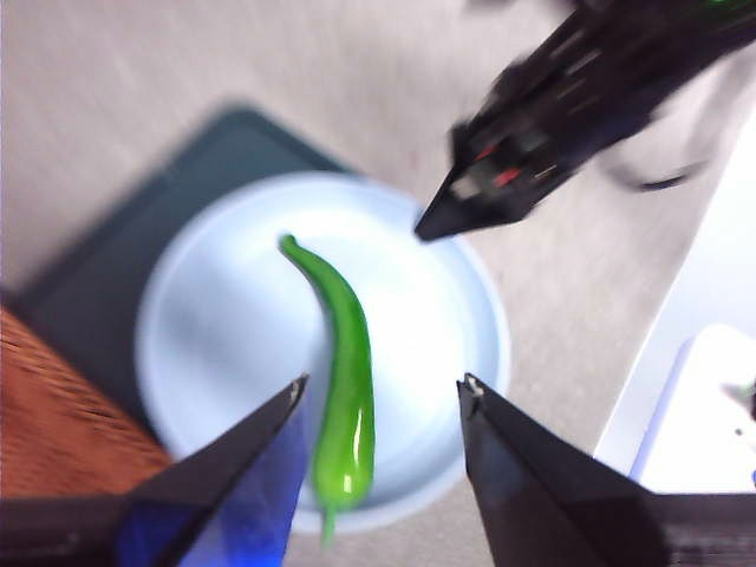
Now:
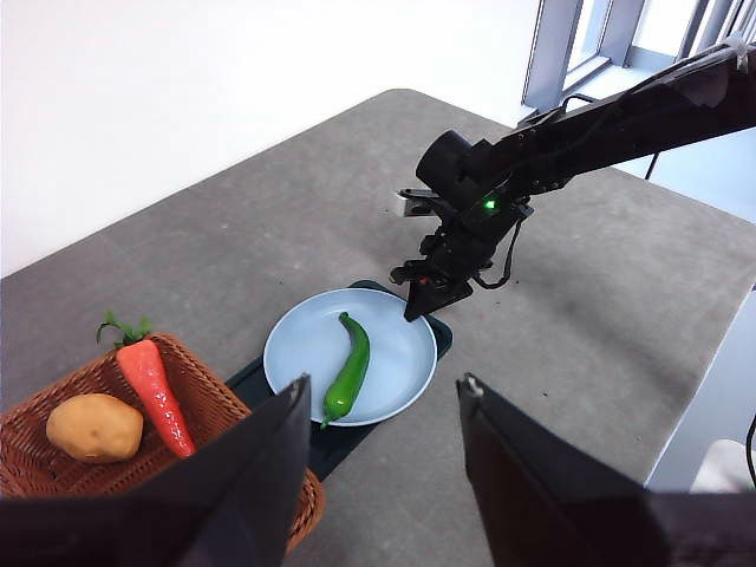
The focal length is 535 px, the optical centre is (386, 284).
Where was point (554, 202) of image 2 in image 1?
out of view
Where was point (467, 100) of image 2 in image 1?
out of view
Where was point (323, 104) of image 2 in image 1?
out of view
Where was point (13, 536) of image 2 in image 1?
on the gripper
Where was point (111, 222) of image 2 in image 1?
out of view
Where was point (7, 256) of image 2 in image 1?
out of view
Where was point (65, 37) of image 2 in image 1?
out of view
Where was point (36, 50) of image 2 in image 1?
out of view
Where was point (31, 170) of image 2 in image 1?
out of view
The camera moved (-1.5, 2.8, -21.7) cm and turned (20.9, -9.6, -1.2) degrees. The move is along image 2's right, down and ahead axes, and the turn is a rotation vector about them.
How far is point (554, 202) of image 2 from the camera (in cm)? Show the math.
Match in image 1: out of view, so can't triangulate
Depth: about 88.1 cm
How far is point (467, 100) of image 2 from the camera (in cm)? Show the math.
Match in image 1: out of view, so can't triangulate
Depth: about 144.1 cm
